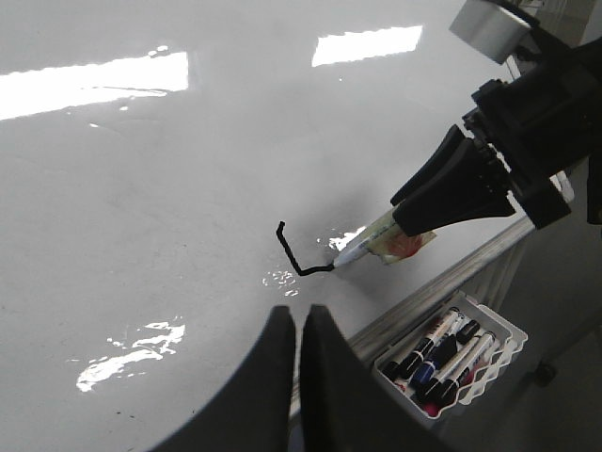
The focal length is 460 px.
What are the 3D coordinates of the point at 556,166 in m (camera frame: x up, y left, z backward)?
(0.023, -0.146, -0.268)

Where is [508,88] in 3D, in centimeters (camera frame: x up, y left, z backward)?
(7.0, -12.2, -27.5)

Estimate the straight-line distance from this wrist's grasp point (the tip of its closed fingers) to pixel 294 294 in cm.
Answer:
22.0

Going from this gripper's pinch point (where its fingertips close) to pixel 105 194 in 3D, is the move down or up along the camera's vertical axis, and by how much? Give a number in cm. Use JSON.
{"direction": "up", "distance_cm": 4.1}

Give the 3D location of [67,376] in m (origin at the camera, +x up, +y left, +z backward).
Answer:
(-0.087, 0.121, -0.241)

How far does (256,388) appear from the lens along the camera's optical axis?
7.5 centimetres

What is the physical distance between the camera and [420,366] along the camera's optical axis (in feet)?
1.75

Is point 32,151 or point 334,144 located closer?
point 32,151

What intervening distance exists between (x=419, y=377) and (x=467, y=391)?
0.07 metres

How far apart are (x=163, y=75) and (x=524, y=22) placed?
8.64 inches

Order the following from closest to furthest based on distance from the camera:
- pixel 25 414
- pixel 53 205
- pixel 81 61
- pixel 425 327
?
pixel 25 414 < pixel 53 205 < pixel 81 61 < pixel 425 327

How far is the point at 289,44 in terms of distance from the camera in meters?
0.39

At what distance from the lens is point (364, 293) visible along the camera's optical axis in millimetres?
373

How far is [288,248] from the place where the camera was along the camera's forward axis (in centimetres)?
34.0

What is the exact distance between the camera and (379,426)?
0.07 metres

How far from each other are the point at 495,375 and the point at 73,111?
556 mm

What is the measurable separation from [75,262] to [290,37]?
24.4 centimetres

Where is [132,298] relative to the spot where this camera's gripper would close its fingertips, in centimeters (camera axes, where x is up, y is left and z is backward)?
(-1.9, 9.7, -15.2)

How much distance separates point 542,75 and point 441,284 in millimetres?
219

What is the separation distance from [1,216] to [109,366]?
97 mm

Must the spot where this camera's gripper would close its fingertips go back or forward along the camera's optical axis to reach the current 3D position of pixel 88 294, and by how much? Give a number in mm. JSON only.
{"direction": "forward", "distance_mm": 139}

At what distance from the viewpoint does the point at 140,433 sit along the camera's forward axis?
0.837ft

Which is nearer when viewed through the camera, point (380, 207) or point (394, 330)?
point (394, 330)

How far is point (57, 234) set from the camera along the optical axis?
253 mm

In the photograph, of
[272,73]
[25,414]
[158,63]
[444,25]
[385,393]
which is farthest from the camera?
[444,25]

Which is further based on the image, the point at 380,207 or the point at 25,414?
the point at 380,207

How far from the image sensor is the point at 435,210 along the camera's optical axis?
0.993 feet
